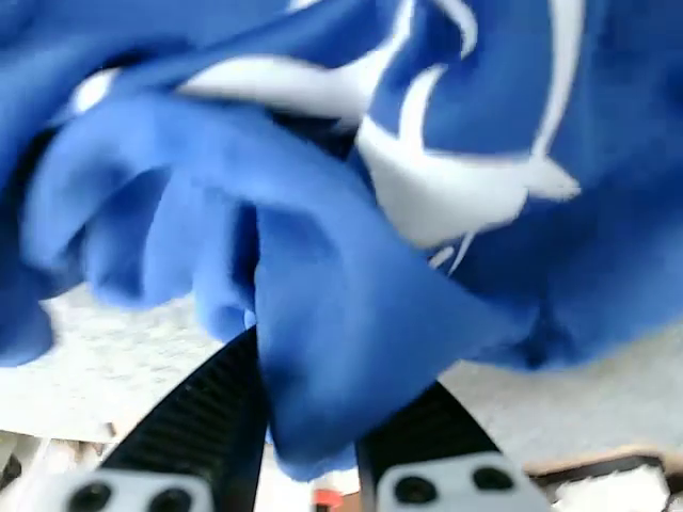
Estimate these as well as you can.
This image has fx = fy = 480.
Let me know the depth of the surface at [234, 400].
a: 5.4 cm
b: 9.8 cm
b
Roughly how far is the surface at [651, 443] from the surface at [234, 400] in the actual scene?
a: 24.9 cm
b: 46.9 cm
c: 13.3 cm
a
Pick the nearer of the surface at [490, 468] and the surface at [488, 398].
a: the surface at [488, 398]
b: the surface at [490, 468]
b
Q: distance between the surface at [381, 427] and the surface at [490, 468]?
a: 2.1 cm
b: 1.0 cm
a
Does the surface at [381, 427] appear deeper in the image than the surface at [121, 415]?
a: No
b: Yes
a
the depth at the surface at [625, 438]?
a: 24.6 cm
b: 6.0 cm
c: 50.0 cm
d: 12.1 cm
a
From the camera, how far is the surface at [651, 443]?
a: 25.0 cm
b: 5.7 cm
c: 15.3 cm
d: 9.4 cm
a
